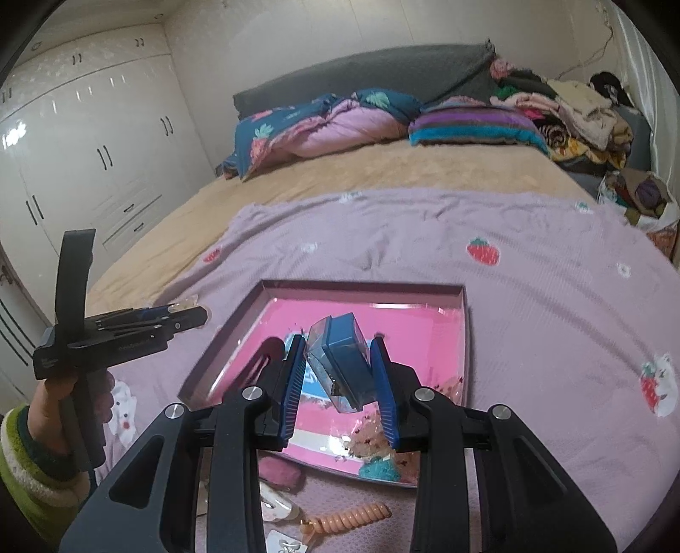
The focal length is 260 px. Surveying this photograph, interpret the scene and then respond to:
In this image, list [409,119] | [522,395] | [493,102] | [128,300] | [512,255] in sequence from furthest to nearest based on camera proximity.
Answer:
[493,102]
[409,119]
[128,300]
[512,255]
[522,395]

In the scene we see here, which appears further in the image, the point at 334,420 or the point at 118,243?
the point at 118,243

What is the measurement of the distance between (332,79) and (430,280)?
1944 millimetres

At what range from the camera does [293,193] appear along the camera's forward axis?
32.89 inches

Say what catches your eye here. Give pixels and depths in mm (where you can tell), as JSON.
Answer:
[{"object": "coiled orange hair tie", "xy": [349, 516]}, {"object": "blue insert", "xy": [340, 362], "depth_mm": 112}]

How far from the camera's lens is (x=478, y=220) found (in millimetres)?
433

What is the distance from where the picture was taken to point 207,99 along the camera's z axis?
1.960 meters

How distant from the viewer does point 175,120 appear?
6.394 ft

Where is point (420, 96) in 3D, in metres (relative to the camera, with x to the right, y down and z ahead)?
(0.581, -1.288, 1.445)

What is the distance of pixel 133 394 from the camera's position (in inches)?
12.19

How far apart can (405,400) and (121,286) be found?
1.016m

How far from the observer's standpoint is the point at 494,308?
0.924ft

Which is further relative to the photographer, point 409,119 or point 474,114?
point 409,119

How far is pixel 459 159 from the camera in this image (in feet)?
2.467

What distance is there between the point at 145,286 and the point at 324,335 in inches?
30.34

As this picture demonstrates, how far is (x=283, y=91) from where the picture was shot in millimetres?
1696

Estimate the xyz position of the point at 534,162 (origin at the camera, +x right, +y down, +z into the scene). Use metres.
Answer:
(0.673, -0.400, 0.634)

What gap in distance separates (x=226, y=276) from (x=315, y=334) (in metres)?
0.410
